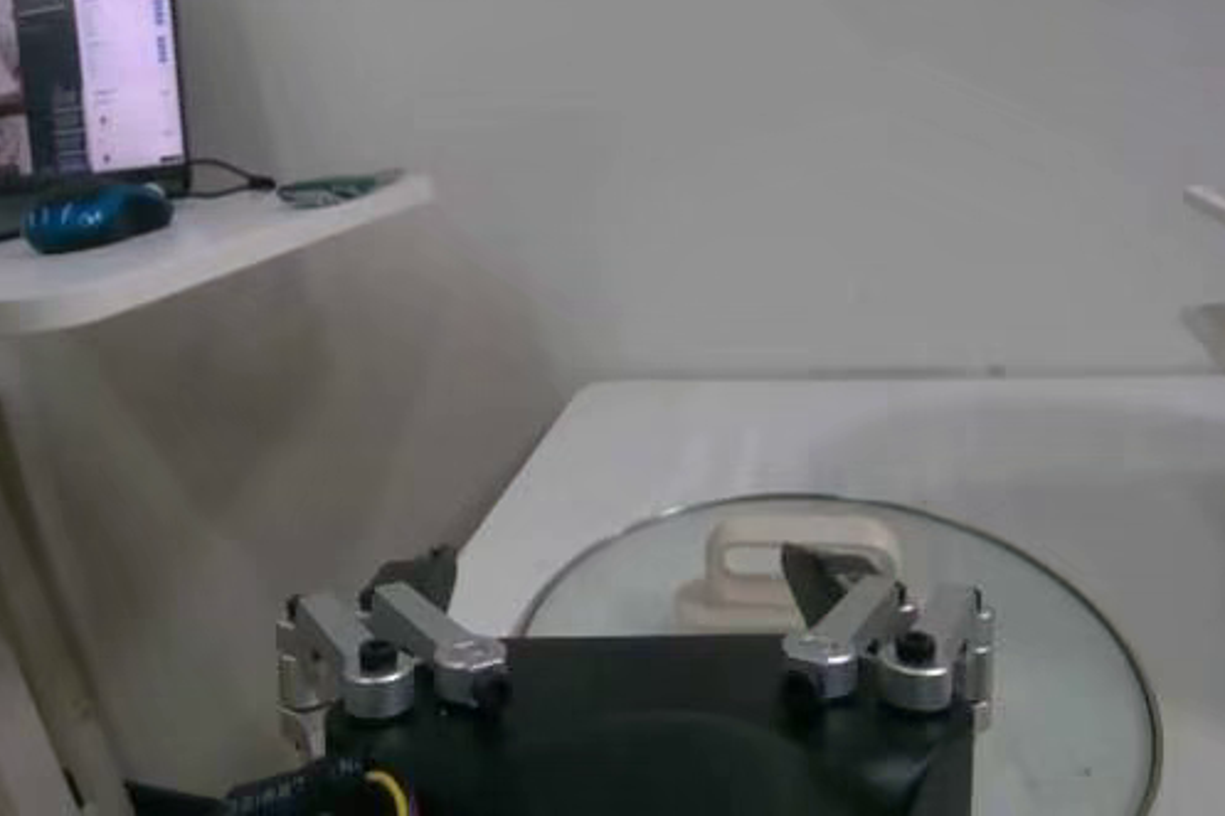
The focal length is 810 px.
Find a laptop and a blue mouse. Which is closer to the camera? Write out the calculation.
Laptop: at (33, 3), depth ≈ 75.7 cm
Blue mouse: at (82, 218), depth ≈ 45.3 cm
Depths: 45.3 < 75.7
Closer to the camera: blue mouse
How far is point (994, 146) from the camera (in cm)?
61.5
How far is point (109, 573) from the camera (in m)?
1.088
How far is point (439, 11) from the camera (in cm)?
70.4
